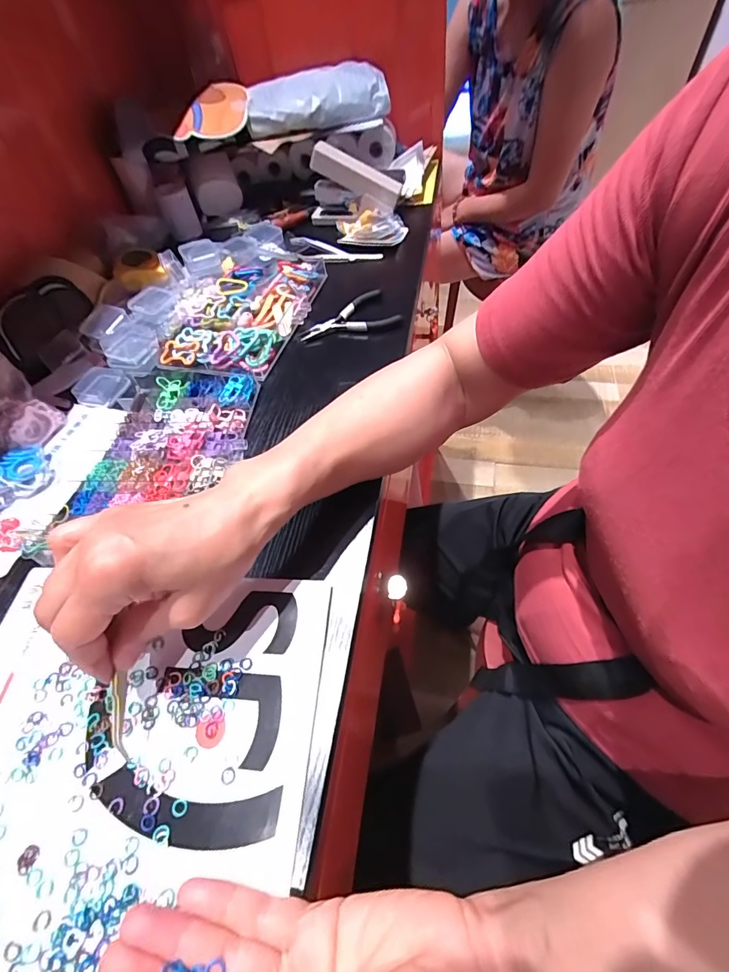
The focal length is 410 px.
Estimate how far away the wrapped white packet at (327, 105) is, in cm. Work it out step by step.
Endpoints: (247, 116), (387, 86)
Actual size ≈ 20.6 cm
Size in pixels = √((387 − 247)² + (116 − 86)²) = 143 px
Distance from the camera = focal length × actual size / size in pixels = 410 × 20.6 / 143 = 59.1 cm
